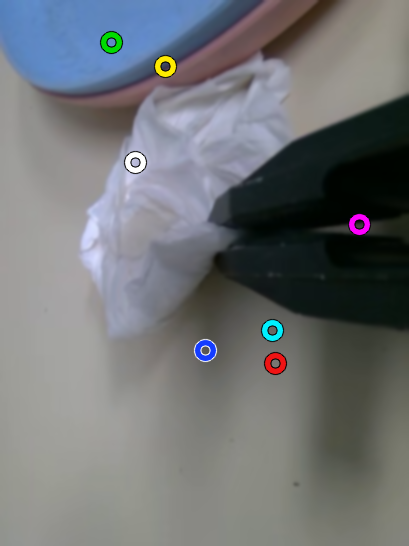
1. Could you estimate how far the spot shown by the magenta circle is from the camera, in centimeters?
8.1
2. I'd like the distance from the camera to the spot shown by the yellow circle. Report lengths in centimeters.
9.7
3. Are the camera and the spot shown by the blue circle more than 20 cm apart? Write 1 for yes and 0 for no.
0
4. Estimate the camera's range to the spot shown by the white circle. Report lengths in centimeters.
10.8
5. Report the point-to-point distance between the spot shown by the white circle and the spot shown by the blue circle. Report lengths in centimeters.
6.3
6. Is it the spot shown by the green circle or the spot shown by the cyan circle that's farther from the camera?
spot shown by the green circle
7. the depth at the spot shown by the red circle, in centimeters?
8.8
